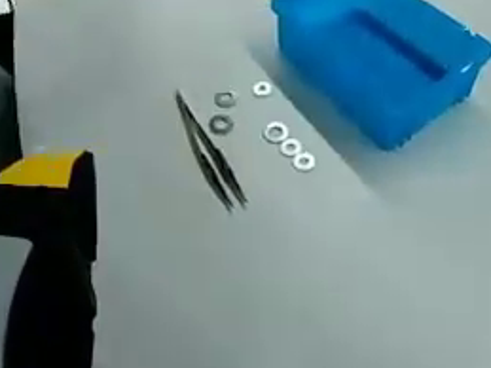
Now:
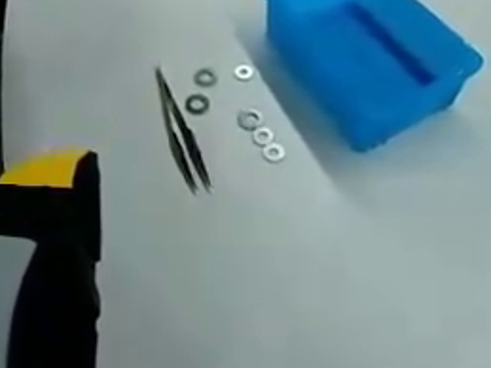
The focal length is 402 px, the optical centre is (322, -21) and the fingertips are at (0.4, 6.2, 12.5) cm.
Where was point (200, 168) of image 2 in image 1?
[233, 185]
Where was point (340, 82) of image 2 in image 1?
[360, 85]
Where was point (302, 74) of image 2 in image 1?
[320, 84]
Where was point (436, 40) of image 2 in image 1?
[445, 36]
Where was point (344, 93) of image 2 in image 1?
[362, 97]
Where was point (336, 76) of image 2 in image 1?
[355, 80]
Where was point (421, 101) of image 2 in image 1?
[438, 95]
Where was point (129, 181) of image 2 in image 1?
[161, 204]
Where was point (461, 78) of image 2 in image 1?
[474, 69]
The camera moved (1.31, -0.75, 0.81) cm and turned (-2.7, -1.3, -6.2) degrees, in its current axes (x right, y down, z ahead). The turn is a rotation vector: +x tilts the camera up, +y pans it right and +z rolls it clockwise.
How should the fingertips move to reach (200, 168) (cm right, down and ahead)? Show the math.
In image 1: (233, 185)
Lens distortion: too large to triangulate
Depth by eye ≈ 24.7 cm
Right of the camera ≈ -8.4 cm
Down from the camera ≈ 13.0 cm
From the fingertips = (right, down, depth) - fingertips = (-8.4, 13.0, 24.7) - (0.4, 6.2, 12.5) = (-8.8, 6.8, 12.2) cm
Is that point where the fingertips would close? no
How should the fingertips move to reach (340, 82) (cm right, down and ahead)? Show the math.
In image 1: (360, 85)
Lens distortion: too large to triangulate
Depth by eye ≈ 27.1 cm
Right of the camera ≈ 1.2 cm
Down from the camera ≈ 7.1 cm
From the fingertips = (right, down, depth) - fingertips = (1.2, 7.1, 27.1) - (0.4, 6.2, 12.5) = (0.8, 0.9, 14.6) cm
Is that point where the fingertips would close? no
